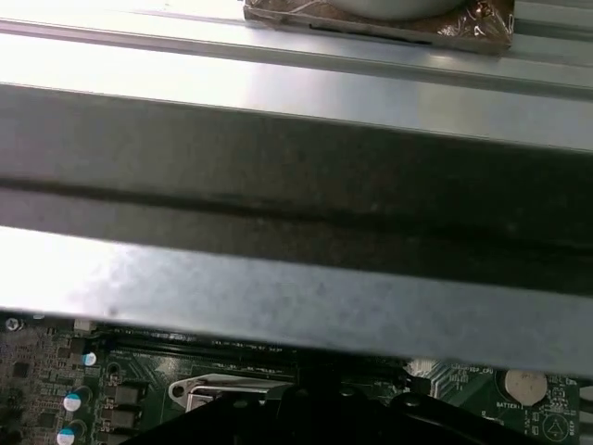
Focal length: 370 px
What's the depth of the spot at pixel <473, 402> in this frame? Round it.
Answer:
17 centimeters
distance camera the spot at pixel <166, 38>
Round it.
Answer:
22 centimeters
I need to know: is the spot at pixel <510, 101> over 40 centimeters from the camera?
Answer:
No
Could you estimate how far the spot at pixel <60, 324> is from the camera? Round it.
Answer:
17 centimeters
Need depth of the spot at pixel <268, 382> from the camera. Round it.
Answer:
17 centimeters
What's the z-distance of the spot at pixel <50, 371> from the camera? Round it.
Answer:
17 centimeters
